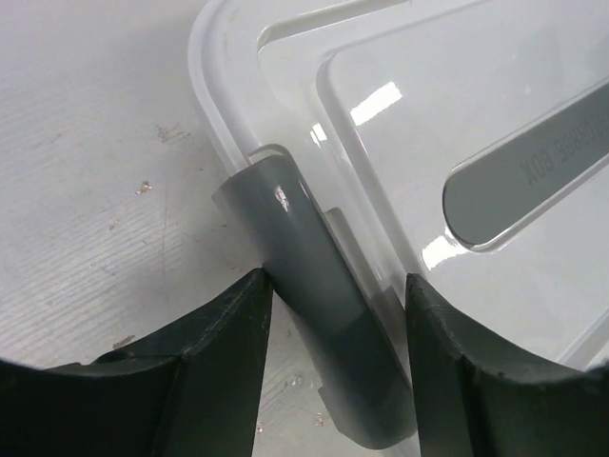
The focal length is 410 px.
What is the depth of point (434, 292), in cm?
11.7
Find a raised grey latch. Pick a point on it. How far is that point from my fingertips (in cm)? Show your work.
Where the fingertips would meet: at (339, 280), depth ≈ 14.9 cm
Raised grey latch: at (319, 287), depth ≈ 12.5 cm
Ahead = object depth − fingertip depth = 12.5 − 14.9 = -2.4 cm
Right of the fingertips ≈ -0.5 cm
Down from the fingertips ≈ -0.1 cm
Straight-line distance = √(ahead² + right² + down²) = √((-2.4)² + (-0.5)² + (-0.1)²) = 2.5 cm
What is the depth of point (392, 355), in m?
0.14
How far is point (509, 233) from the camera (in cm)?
17.0
